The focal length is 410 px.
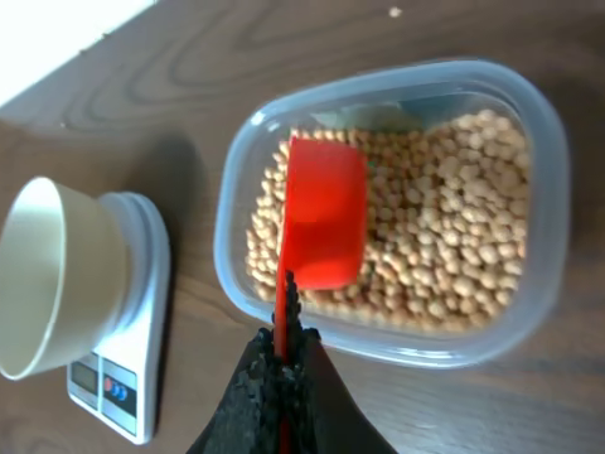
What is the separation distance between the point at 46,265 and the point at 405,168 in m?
0.379

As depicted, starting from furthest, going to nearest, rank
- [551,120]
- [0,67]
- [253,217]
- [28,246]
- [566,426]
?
1. [0,67]
2. [28,246]
3. [253,217]
4. [566,426]
5. [551,120]

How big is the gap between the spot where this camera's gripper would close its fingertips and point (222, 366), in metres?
0.236

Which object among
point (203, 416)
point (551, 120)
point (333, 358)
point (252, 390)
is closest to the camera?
point (252, 390)

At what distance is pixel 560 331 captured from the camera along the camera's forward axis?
7.49 inches

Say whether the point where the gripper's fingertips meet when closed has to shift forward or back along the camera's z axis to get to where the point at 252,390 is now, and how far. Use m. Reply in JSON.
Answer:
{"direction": "back", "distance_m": 0.020}

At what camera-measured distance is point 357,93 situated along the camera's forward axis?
190 millimetres

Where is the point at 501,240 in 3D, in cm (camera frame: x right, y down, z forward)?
(7.4, 0.5, 15.8)

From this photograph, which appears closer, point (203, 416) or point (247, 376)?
point (247, 376)

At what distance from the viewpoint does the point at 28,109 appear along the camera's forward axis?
718 millimetres

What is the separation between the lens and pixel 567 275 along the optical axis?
19.1 centimetres

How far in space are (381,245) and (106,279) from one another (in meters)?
0.227

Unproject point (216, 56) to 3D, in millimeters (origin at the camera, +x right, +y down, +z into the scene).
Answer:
(-82, -161, 379)

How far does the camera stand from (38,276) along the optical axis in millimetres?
397

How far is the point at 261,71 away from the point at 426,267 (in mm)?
234

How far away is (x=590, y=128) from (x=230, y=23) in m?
0.303

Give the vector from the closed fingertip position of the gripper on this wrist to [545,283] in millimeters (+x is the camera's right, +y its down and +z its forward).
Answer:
(84, -17, 40)

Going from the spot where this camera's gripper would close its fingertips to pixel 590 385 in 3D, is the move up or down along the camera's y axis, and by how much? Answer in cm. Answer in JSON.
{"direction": "down", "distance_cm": 3.2}

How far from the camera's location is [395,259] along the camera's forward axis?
0.186 meters

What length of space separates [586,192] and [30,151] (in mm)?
774

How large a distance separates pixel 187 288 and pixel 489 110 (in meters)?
0.274

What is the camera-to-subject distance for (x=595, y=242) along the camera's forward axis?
0.187 meters

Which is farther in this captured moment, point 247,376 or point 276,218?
point 276,218

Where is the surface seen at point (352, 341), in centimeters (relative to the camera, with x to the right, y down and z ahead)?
(2.0, 4.8, 17.2)

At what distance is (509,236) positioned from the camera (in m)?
0.157

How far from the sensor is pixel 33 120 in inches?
27.23

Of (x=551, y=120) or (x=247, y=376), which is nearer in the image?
(x=247, y=376)
